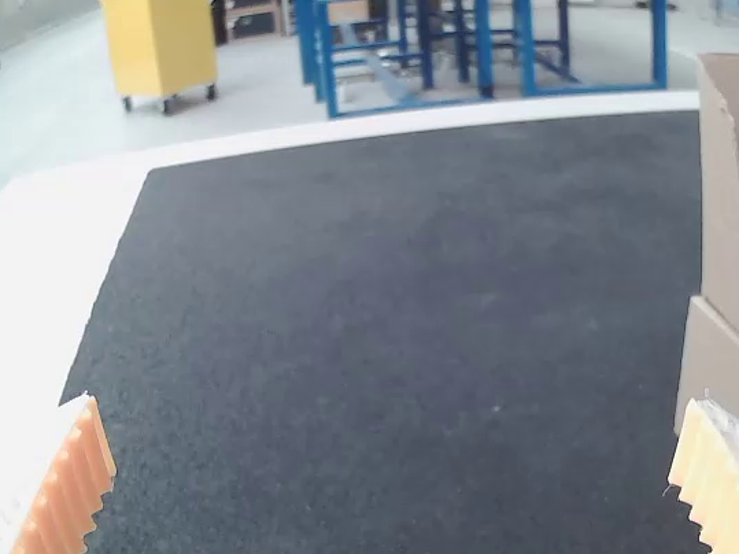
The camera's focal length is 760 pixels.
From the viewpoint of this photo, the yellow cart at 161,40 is 415 cm away.
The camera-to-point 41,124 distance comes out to 457 cm.
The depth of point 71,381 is 51 cm.
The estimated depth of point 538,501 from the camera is 37 cm.
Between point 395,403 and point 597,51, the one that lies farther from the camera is point 597,51.
